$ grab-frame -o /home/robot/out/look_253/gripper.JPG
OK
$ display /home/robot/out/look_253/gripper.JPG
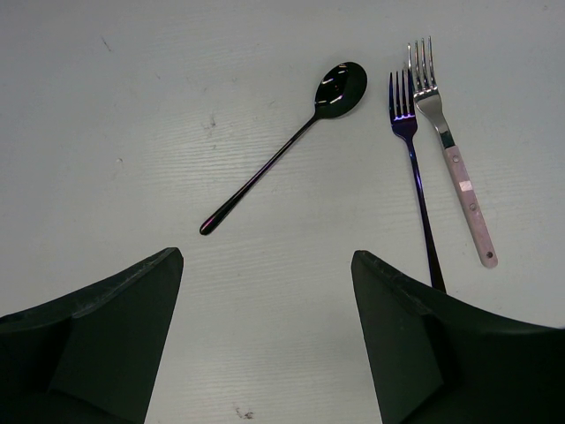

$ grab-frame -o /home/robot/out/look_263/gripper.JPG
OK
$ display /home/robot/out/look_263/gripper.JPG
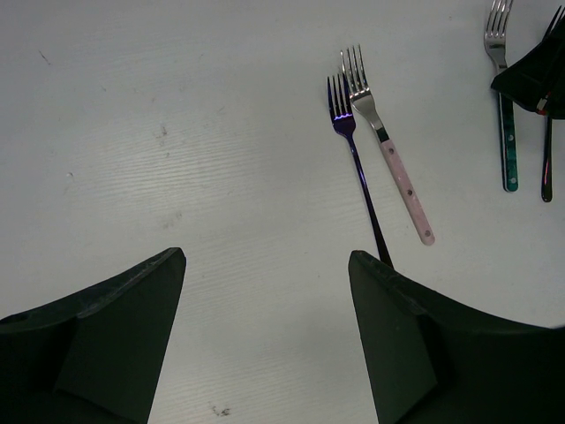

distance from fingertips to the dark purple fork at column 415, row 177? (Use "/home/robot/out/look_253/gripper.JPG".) 219 mm
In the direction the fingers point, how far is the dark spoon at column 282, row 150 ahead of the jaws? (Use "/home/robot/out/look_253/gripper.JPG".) 171 mm
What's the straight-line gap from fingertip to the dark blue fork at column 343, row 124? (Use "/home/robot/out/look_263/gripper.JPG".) 239 mm
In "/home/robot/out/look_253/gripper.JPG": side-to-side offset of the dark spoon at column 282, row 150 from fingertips right by 8 mm
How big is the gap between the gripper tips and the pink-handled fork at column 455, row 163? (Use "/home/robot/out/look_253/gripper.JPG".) 238 mm
